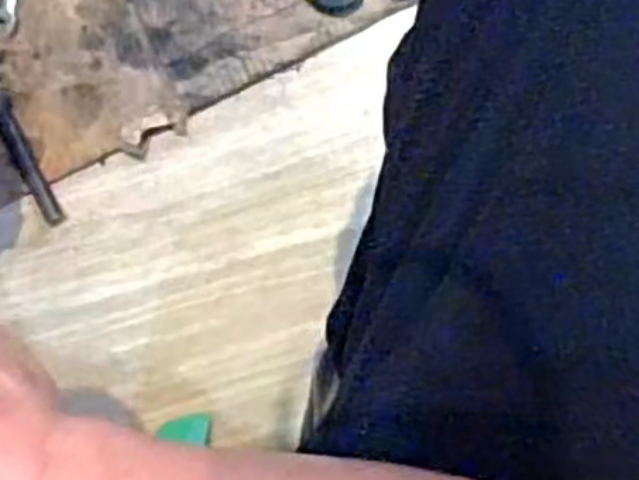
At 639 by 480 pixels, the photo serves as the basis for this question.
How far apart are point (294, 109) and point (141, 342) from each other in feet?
0.701

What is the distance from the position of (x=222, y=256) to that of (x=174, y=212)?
50 millimetres

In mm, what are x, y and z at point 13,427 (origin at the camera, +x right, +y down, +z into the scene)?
(-111, 67, 331)

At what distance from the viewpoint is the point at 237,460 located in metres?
0.336

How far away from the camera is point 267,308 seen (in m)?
0.702

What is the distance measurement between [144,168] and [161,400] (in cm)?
17.7

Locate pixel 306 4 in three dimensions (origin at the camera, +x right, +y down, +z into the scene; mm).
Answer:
(-10, -172, 656)

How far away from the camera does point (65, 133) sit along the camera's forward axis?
0.684 meters

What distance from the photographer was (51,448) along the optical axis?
327mm

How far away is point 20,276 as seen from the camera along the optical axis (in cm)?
70.6

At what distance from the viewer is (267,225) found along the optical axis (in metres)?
0.696

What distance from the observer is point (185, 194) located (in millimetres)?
694

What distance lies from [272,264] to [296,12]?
0.626ft

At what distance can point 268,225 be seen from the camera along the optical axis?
2.283 ft

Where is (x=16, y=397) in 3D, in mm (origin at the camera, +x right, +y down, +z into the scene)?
(-113, 58, 339)

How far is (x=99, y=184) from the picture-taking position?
2.264 ft
